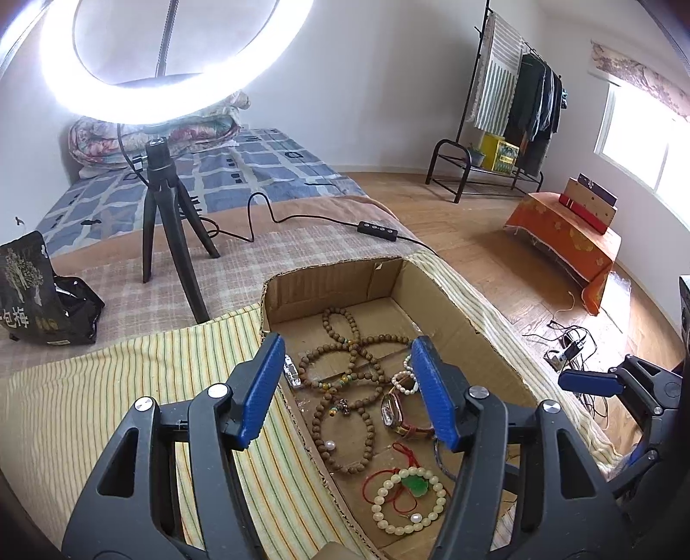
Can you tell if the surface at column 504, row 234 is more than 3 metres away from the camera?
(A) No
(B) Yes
A
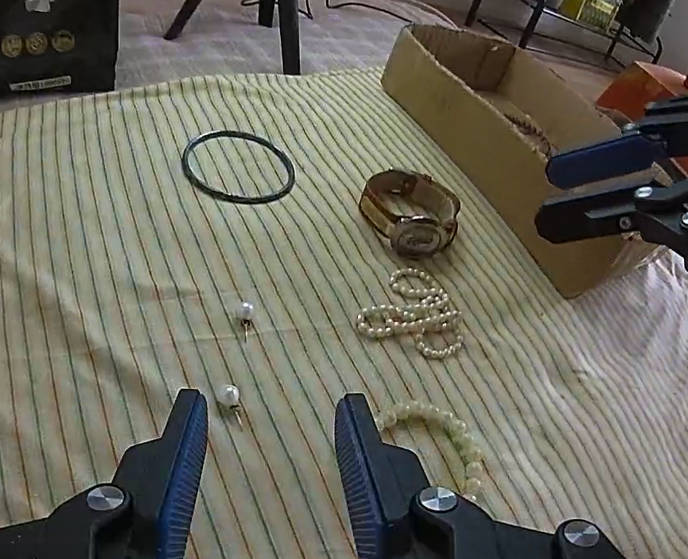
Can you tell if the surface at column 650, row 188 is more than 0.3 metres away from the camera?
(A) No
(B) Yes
A
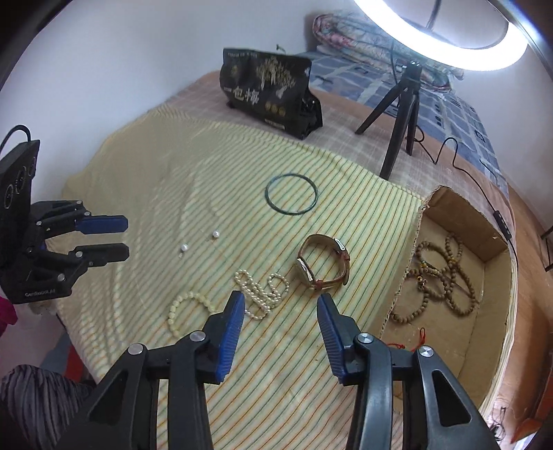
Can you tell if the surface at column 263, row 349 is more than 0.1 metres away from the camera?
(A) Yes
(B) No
A
